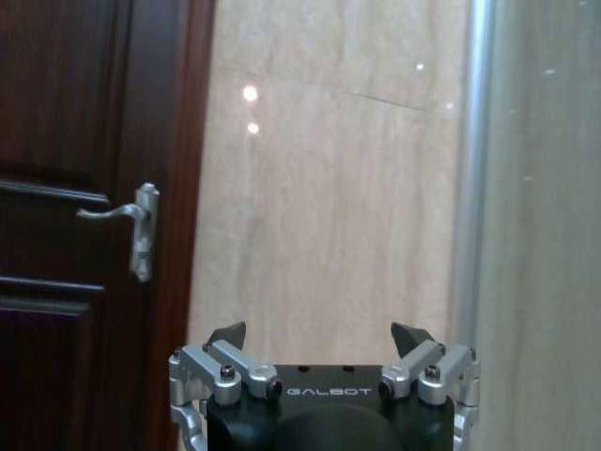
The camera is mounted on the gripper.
What's the distance to the metal rail at (474, 169) from the camera position, in millimeters? Answer in a sentence. -> The photo places the metal rail at (474, 169) at a depth of 554 mm.
How far does point (74, 407) lie from the point of view of this shot, in millimeters? Answer in a sentence. -> The range from the camera to point (74, 407) is 561 mm.
What distance separates point (253, 292) from the camera, in millimeters? Answer in a sentence. -> Point (253, 292) appears at a camera distance of 524 mm.
Let me know the depth of point (490, 30). [millimeters] Answer in a sentence. -> Measured from the camera, point (490, 30) is 567 mm away.
The metal rail at (474, 169) and point (490, 30): distance, in millimeters? Answer in a sentence. -> The metal rail at (474, 169) and point (490, 30) are 200 mm apart.
What's the range from the camera to point (512, 67), in millimeters? Answer in a sentence. -> The distance from the camera to point (512, 67) is 608 mm.
Give an estimate of the distance between point (74, 407) and point (253, 292). [millimeters] Answer in a sentence. -> The real-world distance between point (74, 407) and point (253, 292) is approximately 377 mm.
